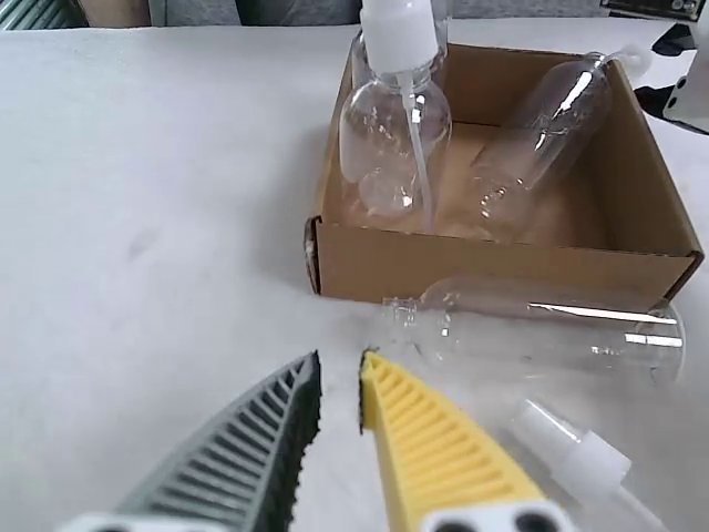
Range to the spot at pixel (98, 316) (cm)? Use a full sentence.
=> The range from the camera to the spot at pixel (98, 316) is 26.7 cm.
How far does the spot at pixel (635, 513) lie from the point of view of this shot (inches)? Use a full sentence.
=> The distance from the camera to the spot at pixel (635, 513) is 7.9 in.
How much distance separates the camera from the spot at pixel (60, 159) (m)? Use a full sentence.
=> In this image, the depth of the spot at pixel (60, 159) is roughly 0.347 m.
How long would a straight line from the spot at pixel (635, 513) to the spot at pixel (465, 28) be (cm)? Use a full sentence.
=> A string stretched from the spot at pixel (635, 513) to the spot at pixel (465, 28) would measure 41.5 cm.
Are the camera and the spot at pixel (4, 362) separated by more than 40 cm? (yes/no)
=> No
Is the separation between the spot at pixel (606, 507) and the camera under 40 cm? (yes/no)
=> Yes
